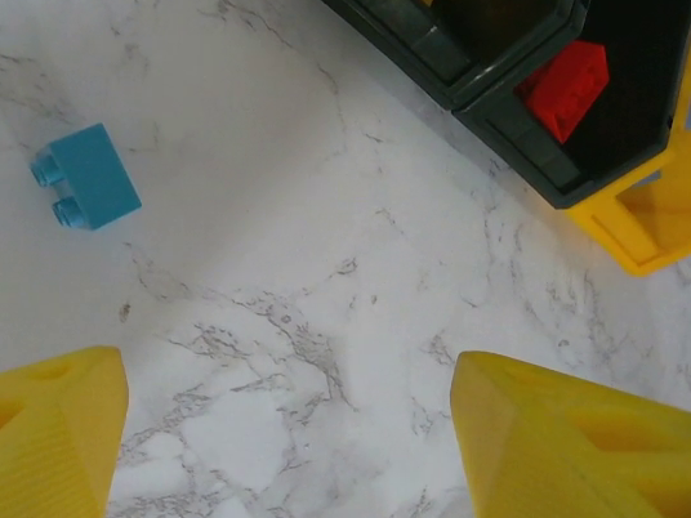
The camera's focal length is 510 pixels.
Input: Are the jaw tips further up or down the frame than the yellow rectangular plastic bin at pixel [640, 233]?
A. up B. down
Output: B. down
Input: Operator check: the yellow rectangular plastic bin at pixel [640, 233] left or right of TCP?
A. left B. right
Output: B. right
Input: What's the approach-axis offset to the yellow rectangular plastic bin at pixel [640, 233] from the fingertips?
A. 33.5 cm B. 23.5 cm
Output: B. 23.5 cm
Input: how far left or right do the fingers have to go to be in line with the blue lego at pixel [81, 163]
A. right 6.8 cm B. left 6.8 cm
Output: B. left 6.8 cm
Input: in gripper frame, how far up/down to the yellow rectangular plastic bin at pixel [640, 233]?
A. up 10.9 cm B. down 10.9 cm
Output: B. down 10.9 cm
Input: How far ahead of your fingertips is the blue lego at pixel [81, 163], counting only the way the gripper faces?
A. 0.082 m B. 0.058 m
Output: A. 0.082 m
